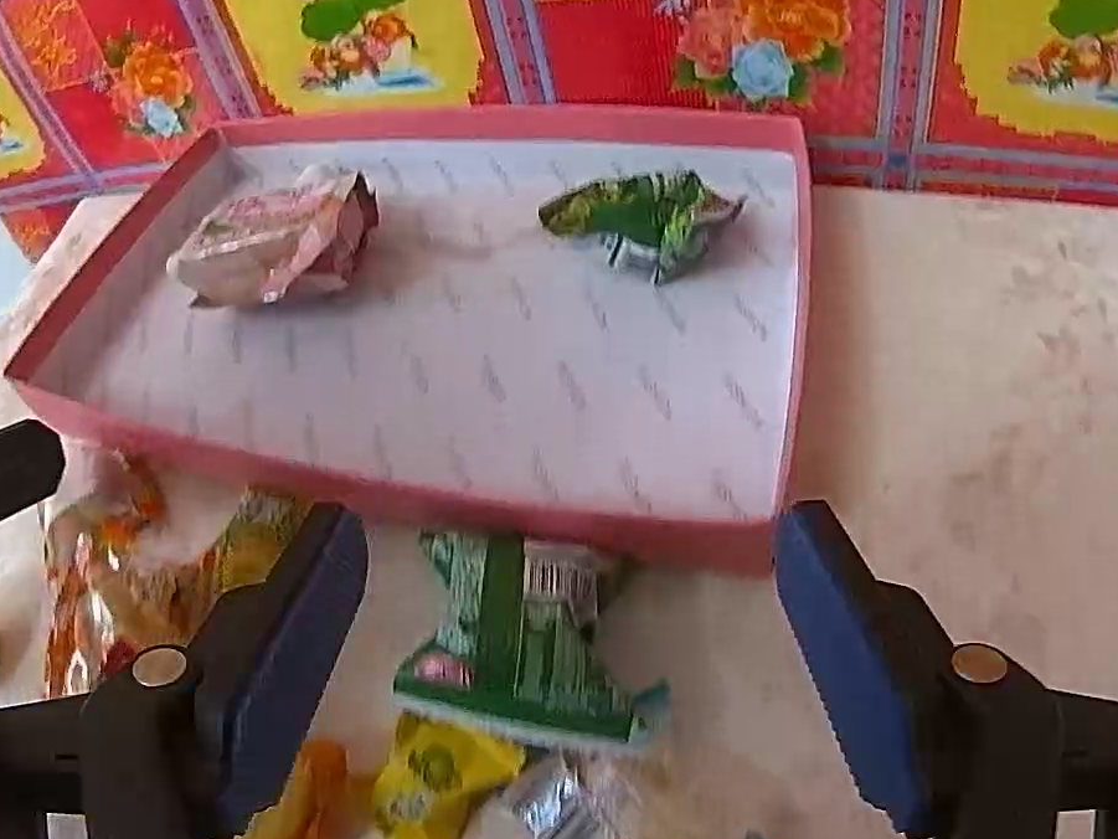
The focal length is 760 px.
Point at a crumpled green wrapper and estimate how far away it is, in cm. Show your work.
Location: (647, 215)
Edge pixels: (612, 264), (660, 171)
Apparent size = √((660 - 612)² + (264 - 171)²) = 105 px
Actual size ≈ 3.6 cm
Depth = focal length × actual size / apparent size = 760 × 3.6 / 105 = 26.1 cm
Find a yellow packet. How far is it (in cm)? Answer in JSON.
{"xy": [438, 783], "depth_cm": 14.4}
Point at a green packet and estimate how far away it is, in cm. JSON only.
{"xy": [529, 636], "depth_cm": 14.8}
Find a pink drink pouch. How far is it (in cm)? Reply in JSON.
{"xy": [277, 252], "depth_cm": 24.8}
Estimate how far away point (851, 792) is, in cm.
14.4
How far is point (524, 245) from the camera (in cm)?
28.6
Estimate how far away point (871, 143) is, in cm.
27.7
